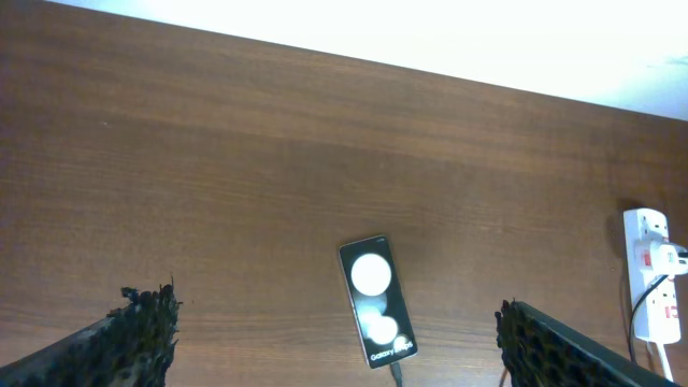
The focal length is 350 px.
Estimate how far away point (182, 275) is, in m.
0.433
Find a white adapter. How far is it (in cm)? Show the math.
Location: (650, 252)
Edges: (653, 209), (664, 343)
Apparent size = sqrt((664 - 653)**2 + (343 - 209)**2) = 134 px
Actual size ~ 20.7 cm
Depth = focal length * actual size / apparent size = 350 * 20.7 / 134 = 54.1 cm
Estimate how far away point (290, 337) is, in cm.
44.4
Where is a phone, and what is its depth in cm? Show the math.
Location: (381, 313)
Edges: (361, 240), (394, 361)
Apparent size = sqrt((394 - 361)**2 + (361 - 240)**2) = 125 px
Actual size ~ 16.5 cm
Depth = focal length * actual size / apparent size = 350 * 16.5 / 125 = 46.2 cm
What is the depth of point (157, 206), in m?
0.444
